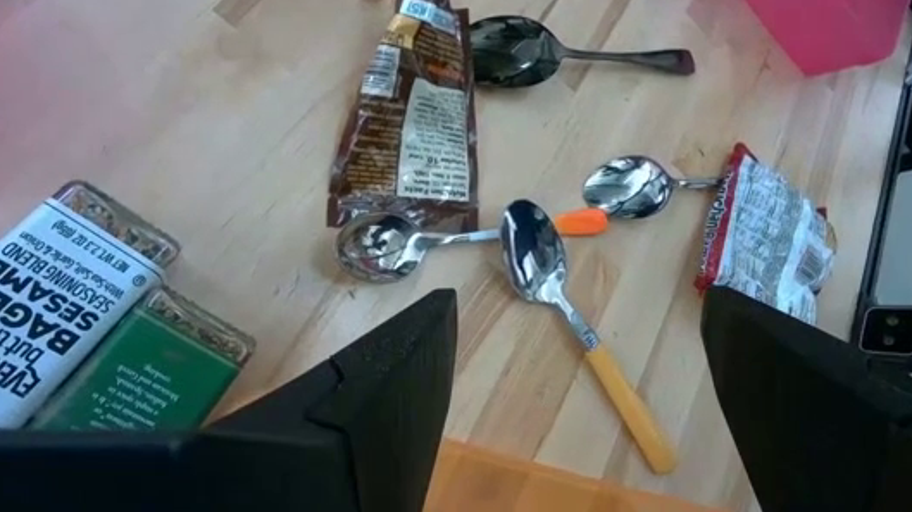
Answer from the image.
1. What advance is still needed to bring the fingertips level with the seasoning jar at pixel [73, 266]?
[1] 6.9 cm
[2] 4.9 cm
[1]
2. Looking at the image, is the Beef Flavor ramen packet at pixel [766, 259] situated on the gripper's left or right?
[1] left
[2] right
[2]
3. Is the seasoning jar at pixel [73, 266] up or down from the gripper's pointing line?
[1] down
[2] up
[1]
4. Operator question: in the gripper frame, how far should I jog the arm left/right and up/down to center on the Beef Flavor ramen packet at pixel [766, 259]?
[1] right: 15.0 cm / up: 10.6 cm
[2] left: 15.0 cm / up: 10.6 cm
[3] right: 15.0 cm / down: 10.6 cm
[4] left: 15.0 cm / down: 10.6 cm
[3]
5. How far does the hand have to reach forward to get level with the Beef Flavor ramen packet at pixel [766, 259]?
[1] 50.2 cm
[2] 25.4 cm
[2]
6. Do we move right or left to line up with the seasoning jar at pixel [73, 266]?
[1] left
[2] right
[1]
